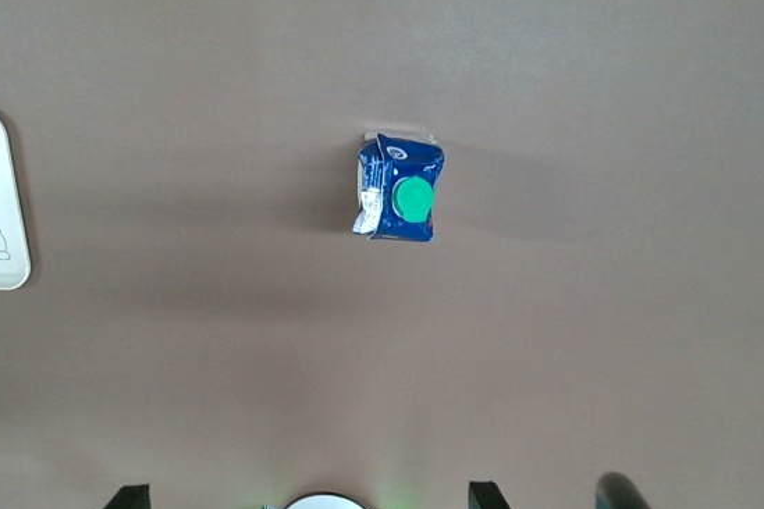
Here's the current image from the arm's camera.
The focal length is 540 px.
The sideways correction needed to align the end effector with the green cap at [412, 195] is 6.5 centimetres right.
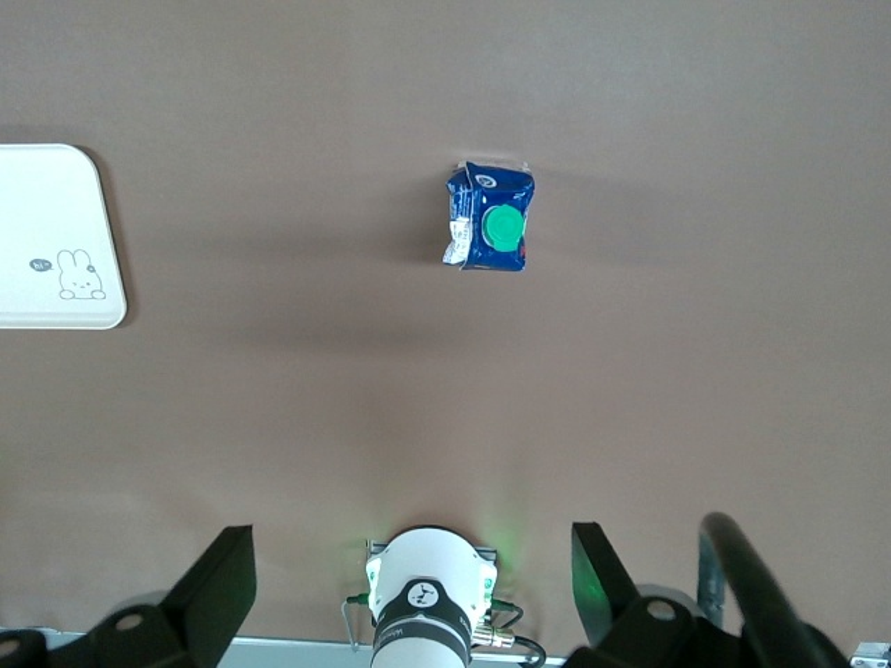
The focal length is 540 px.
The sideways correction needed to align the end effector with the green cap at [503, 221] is 5.4 centimetres right.
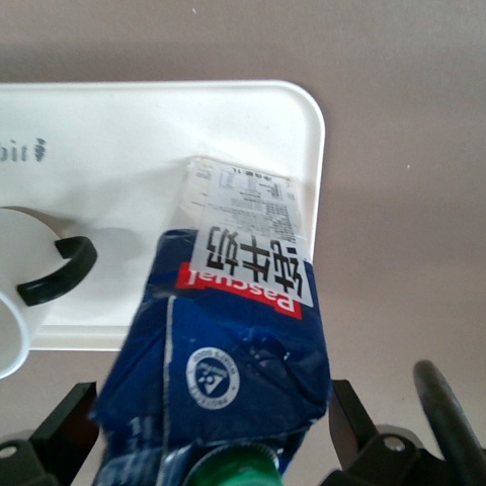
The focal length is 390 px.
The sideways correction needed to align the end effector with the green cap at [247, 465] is 1.2 centimetres right.
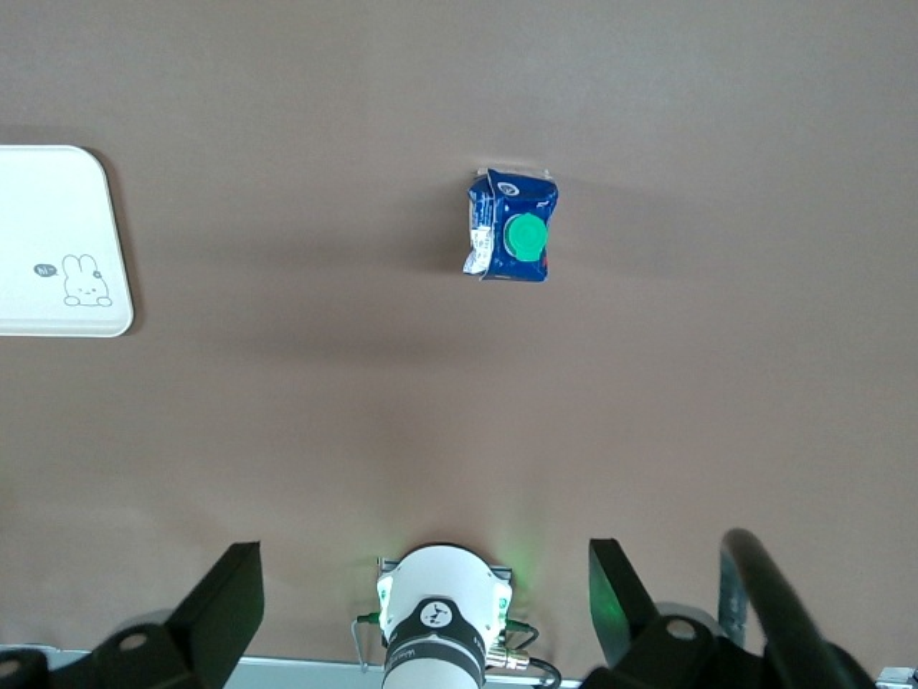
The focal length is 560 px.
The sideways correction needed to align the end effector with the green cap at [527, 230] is 6.1 centimetres right.
